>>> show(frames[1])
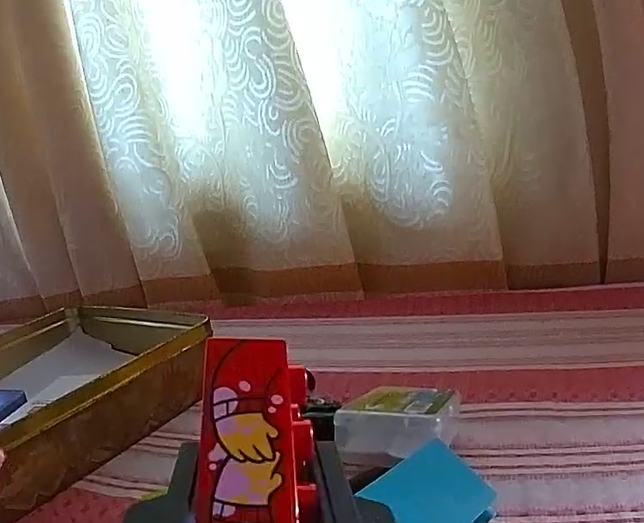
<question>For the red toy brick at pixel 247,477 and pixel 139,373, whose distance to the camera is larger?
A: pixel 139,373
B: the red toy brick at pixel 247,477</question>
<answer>A</answer>
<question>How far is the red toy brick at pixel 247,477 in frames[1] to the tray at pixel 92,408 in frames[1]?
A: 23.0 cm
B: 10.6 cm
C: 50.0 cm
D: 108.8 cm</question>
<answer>A</answer>
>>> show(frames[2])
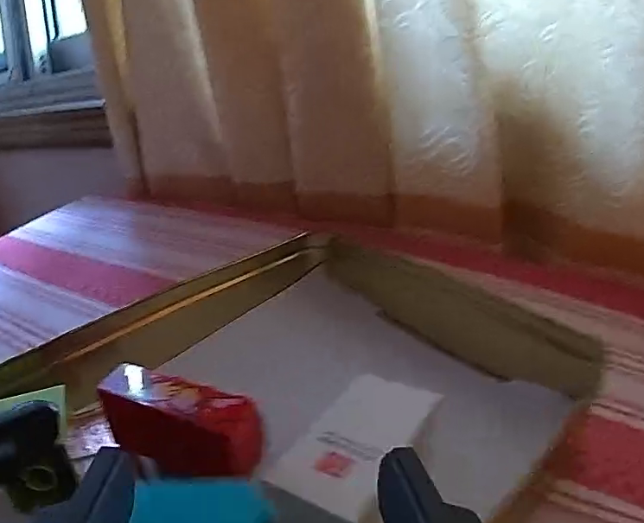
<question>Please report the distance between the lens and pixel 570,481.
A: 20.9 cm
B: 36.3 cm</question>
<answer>A</answer>
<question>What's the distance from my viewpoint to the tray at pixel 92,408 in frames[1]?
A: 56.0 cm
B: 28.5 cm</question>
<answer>B</answer>
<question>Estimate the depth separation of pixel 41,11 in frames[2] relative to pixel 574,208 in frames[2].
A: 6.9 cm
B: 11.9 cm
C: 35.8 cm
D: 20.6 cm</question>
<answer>C</answer>
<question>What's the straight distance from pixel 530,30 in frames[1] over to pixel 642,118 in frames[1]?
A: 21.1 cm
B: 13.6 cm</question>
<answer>B</answer>
